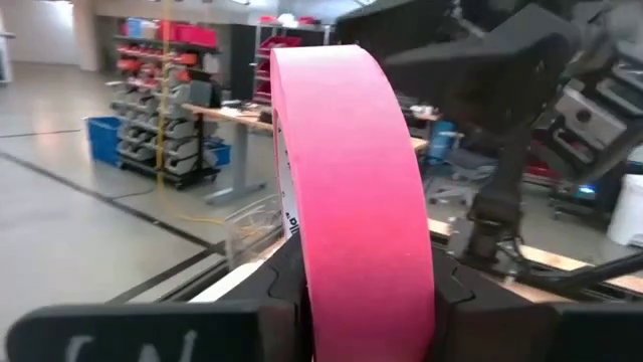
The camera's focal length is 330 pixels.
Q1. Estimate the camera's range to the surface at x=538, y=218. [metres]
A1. 3.40 metres

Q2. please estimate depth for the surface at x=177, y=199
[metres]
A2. 2.77 metres

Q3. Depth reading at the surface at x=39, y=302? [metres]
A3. 1.52 metres

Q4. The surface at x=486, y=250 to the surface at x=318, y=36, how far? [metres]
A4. 4.89 metres

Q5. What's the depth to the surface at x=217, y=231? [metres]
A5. 2.37 metres

